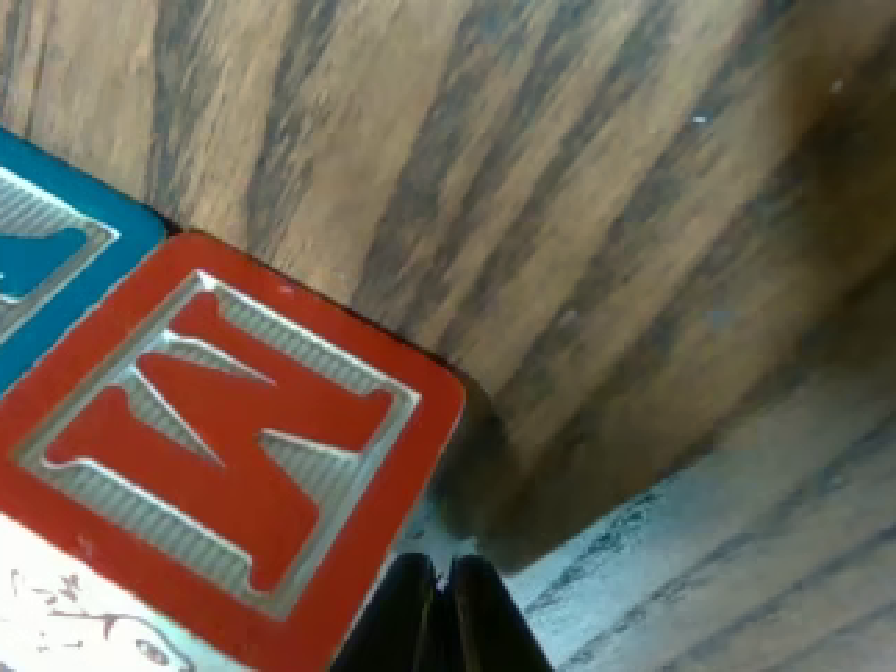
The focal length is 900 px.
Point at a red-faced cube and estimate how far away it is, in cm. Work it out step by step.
Location: (209, 448)
Opposite edges: (89, 317), (368, 596)
Size in pixels = sqrt((368 - 89)^2 + (596 - 317)^2) = 395 px
Real size ≈ 3.1 cm
Distance from the camera = focal length * real size / size in pixels = 900 * 3.1 / 395 = 7.1 cm
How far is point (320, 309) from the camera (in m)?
0.08
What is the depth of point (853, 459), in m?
0.07
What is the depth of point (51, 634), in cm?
7.0
